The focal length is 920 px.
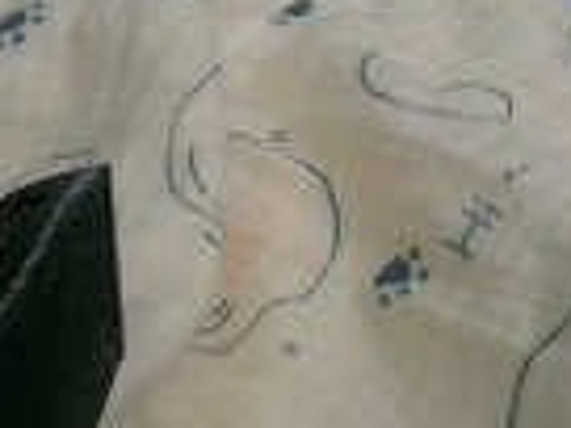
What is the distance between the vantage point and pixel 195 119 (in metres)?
0.211

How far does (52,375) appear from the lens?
0.267 feet

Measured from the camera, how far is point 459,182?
23.6 cm

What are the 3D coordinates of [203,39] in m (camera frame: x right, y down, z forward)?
(-0.020, -0.043, 0.225)

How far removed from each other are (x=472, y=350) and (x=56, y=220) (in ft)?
0.440

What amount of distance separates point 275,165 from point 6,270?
0.163m

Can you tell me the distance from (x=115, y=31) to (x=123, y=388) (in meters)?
0.093

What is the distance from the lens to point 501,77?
273 millimetres

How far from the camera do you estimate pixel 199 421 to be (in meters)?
0.185

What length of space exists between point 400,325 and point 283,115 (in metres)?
0.076

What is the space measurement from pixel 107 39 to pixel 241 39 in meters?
0.058

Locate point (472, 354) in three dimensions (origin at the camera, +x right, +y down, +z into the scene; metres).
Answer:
(0.041, 0.031, 0.201)

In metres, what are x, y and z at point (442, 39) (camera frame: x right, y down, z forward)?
(0.050, -0.055, 0.285)

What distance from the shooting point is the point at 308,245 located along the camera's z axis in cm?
22.1

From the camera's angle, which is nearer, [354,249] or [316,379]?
[316,379]

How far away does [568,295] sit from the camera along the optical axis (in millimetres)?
211

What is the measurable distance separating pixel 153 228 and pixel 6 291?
12.0 cm

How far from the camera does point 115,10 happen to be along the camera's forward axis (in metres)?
0.231

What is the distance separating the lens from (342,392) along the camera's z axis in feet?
0.632
